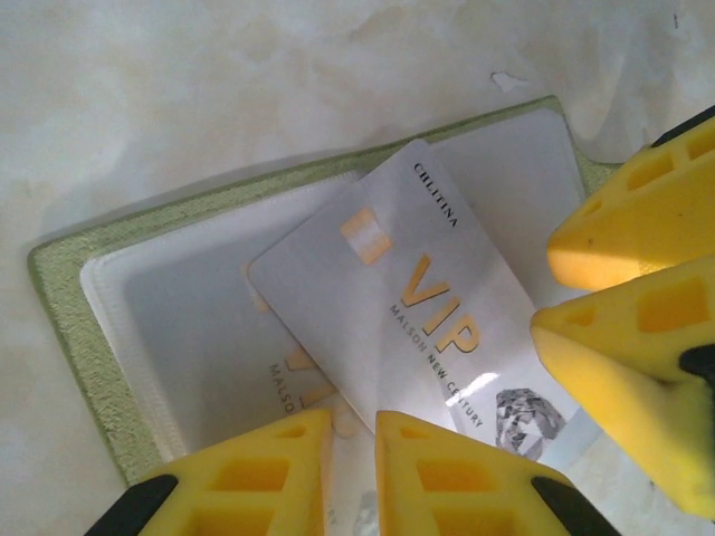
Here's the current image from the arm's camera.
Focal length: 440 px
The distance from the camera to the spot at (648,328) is 72 mm.
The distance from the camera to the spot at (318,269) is 98 mm.
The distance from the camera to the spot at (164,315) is 92 mm.
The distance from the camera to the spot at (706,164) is 89 mm.
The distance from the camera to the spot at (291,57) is 109 mm.
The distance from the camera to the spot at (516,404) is 115 mm.
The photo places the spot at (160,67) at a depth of 95 mm.
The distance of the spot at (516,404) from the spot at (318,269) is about 64 mm.
